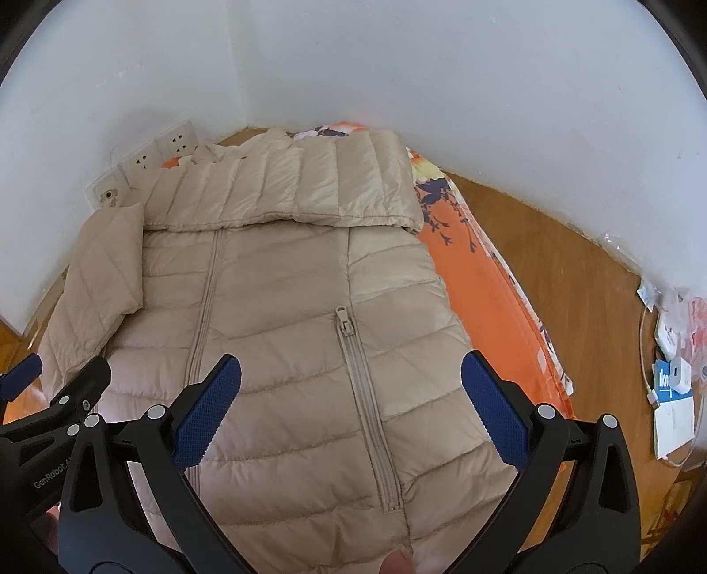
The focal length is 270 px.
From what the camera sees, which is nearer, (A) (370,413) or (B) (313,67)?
(A) (370,413)

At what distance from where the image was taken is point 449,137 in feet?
1.186

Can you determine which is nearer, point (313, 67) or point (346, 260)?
point (346, 260)

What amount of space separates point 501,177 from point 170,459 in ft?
1.559

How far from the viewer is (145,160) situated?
0.437 m

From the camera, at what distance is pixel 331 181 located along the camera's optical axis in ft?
0.862

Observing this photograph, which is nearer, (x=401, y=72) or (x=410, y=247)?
(x=410, y=247)

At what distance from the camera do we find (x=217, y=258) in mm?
209

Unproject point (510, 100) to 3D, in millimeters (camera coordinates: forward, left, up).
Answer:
(262, -228, 269)

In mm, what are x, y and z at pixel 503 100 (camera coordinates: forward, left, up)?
(270, -220, 269)

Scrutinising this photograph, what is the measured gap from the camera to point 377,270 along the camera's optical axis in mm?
195

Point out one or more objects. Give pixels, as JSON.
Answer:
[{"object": "orange cloth", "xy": [485, 300]}]

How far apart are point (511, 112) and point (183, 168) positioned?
0.516 metres

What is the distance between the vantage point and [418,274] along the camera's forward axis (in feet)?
0.630

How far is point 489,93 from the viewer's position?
0.899 feet

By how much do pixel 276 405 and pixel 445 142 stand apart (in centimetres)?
42.8

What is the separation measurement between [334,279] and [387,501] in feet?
0.526

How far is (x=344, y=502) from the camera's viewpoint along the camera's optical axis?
0.138 meters
